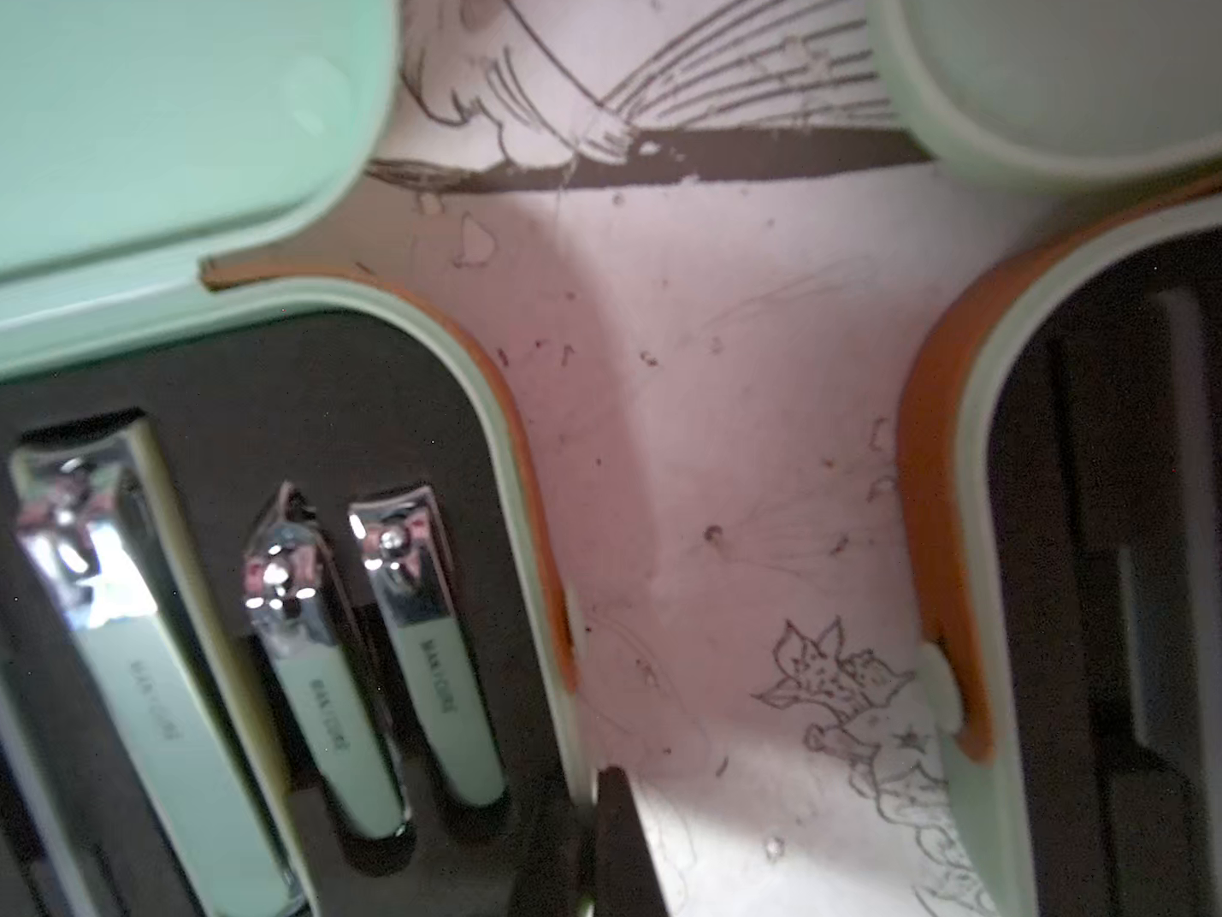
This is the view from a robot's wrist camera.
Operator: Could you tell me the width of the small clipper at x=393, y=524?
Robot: approximately 1 cm
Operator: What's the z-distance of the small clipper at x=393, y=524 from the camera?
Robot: approximately 8 cm
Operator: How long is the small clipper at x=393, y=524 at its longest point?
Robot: approximately 5 cm
